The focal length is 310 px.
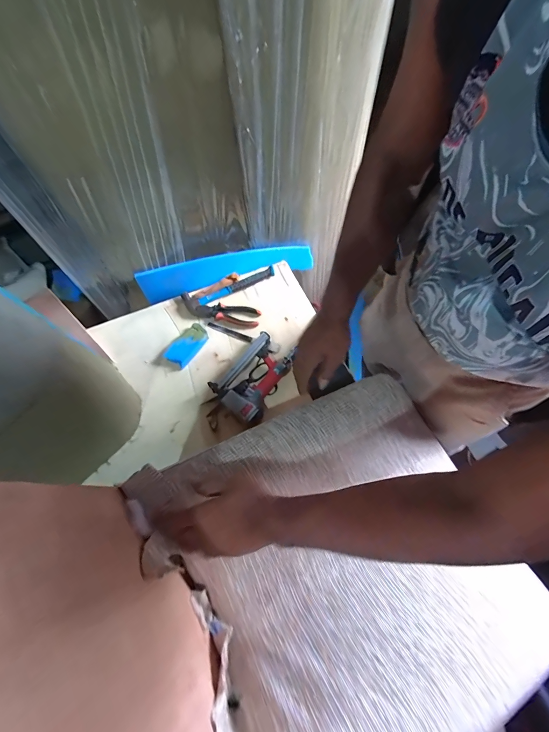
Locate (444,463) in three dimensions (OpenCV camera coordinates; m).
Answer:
(0.324, 0.185, 0.591)

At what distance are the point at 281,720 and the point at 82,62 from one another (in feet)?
3.218

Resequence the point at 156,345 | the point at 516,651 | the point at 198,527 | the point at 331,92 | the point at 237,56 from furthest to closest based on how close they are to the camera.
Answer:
the point at 156,345, the point at 331,92, the point at 237,56, the point at 516,651, the point at 198,527

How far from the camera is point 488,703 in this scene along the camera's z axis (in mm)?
395

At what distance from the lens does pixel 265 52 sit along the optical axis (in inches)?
20.72

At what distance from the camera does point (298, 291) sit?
2.955 ft

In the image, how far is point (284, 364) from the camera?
29.17 inches

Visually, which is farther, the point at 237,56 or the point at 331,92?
the point at 331,92

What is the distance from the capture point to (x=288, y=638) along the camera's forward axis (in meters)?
0.482

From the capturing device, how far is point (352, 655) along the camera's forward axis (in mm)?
444

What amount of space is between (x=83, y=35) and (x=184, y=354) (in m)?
0.564

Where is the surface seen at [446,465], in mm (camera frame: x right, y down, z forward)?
(326, 189, 588)

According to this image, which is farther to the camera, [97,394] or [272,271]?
[272,271]

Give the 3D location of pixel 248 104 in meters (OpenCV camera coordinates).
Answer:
(-0.049, -0.493, 0.587)

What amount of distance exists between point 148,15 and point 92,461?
79.2 centimetres

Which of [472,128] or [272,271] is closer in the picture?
[472,128]

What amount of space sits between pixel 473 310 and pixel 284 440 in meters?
0.324

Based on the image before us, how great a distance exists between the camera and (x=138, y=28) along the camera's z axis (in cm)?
47.3

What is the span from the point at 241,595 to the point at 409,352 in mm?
532

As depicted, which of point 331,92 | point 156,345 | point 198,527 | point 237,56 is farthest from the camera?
point 156,345

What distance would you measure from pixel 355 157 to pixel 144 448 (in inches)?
34.01

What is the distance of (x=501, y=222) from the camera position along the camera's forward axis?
0.237 m

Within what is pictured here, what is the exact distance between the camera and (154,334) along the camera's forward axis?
33.28 inches
